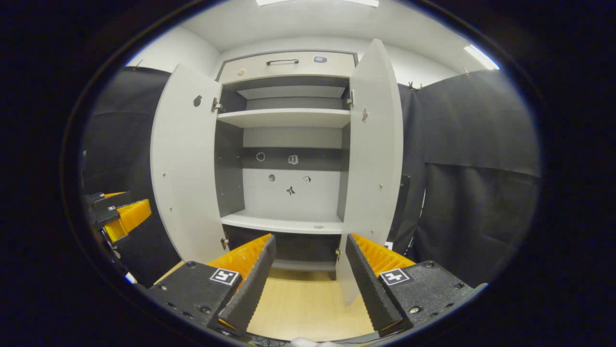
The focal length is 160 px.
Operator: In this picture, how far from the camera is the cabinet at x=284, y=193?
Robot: Along the camera's viewing axis, the cabinet at x=284, y=193 is 83.7 cm out.
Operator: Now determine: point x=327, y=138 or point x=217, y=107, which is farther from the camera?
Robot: Between point x=327, y=138 and point x=217, y=107, the greater distance from the camera belongs to point x=327, y=138.
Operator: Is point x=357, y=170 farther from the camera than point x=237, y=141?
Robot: No.
